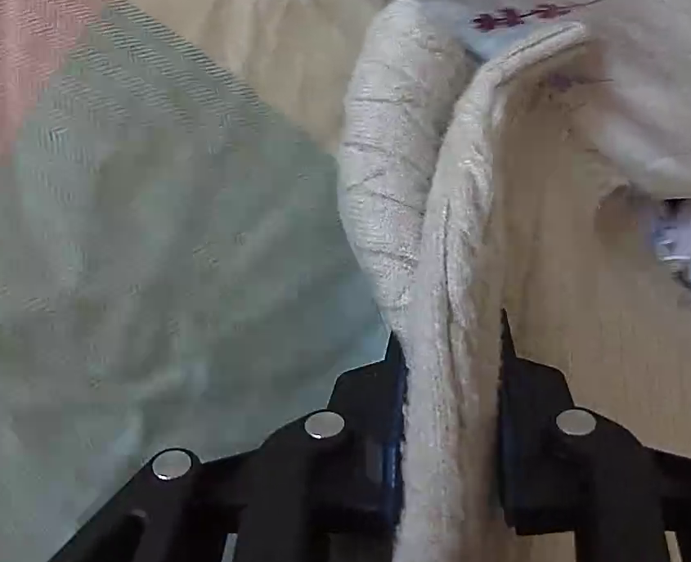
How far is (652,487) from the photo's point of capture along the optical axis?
0.197ft

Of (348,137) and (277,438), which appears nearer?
(277,438)

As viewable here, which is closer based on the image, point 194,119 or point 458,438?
point 458,438

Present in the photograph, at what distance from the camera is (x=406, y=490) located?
0.254 ft

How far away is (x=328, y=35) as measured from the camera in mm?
129

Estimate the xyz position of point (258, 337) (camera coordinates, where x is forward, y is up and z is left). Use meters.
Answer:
(0.106, -0.012, 0.019)

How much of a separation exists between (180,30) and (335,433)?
9.2 centimetres

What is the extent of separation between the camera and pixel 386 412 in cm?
8.8

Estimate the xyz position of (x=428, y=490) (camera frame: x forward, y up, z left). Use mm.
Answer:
(77, -34, -12)

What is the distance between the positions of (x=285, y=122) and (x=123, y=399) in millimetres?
73

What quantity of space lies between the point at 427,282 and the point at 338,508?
47mm

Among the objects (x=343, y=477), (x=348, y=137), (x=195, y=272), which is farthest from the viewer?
(x=348, y=137)

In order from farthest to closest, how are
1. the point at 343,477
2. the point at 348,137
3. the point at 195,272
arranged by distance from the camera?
the point at 348,137 > the point at 195,272 > the point at 343,477

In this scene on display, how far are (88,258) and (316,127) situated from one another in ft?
0.216

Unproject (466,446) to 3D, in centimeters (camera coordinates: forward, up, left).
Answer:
(8.2, -2.9, -1.9)

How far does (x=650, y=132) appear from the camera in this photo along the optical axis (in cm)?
15.9

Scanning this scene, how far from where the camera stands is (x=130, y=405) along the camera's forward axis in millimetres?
86

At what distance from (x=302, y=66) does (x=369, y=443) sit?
0.304ft

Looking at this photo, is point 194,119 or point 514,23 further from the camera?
point 514,23

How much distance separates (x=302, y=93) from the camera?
0.122m

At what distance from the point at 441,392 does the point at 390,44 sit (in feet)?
0.317

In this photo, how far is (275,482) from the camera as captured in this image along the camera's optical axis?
0.073 metres

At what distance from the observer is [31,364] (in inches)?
3.01
